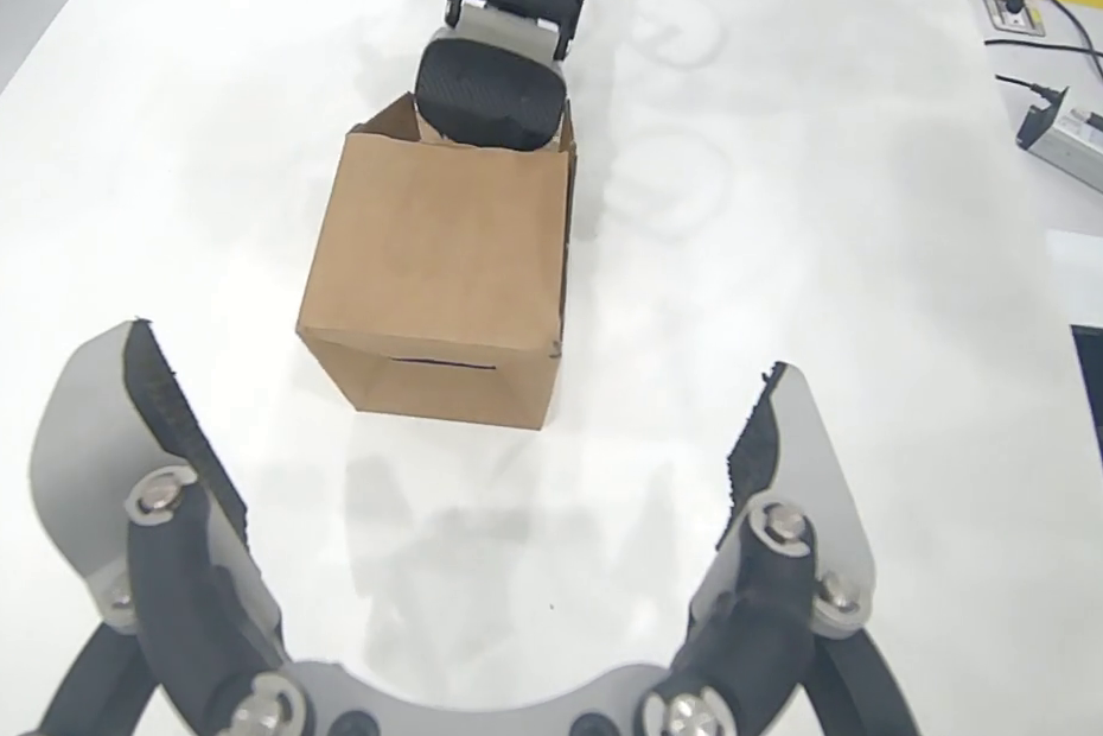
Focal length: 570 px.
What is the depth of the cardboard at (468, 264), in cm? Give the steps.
Physical size ≈ 8.1 cm
Opposite edges: (316, 243), (564, 278)
Size in pixels = √((564 - 316)² + (278 - 243)²) = 250 px
Distance = focal length · physical size / size in pixels = 570 · 8.1 / 250 = 18.5 cm
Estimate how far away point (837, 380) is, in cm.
25.0
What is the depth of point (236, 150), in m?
0.307
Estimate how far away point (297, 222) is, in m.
0.287
